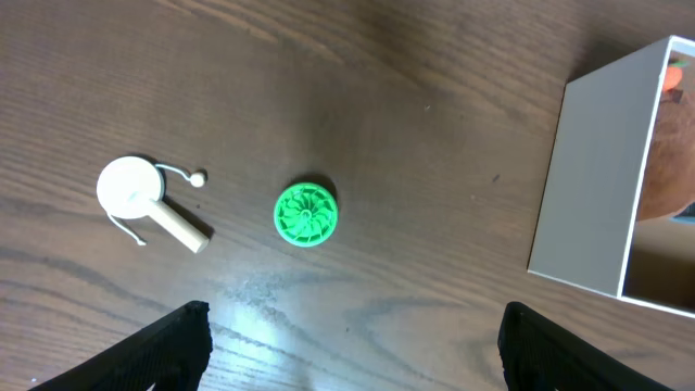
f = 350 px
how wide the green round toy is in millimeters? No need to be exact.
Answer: around 50 mm
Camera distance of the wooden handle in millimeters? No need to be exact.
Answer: around 284 mm
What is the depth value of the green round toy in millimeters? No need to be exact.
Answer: around 287 mm
